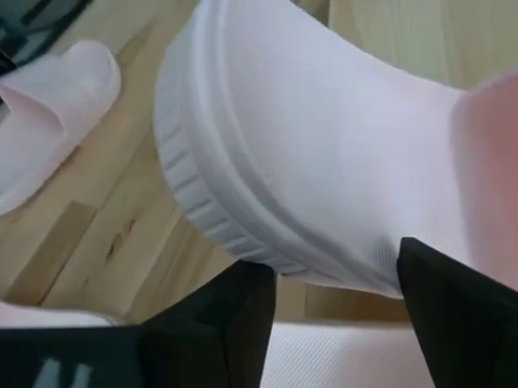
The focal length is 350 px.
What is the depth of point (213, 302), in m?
0.067
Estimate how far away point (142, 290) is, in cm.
34.6
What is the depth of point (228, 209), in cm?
8.9
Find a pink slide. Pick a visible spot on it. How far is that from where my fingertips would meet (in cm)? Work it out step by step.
Where the fingertips would meet: pixel (344, 255), depth ≈ 10.9 cm
Pink slide: pixel (58, 93), depth ≈ 39.5 cm
Ahead = object depth - fingertip depth = 39.5 - 10.9 = 28.6 cm
Right of the fingertips ≈ -29.8 cm
Down from the fingertips ≈ -13.6 cm
Total distance = √(ahead² + right² + down²) = √(28.6² + (-29.8)² + (-13.6)²) = 43.5 cm
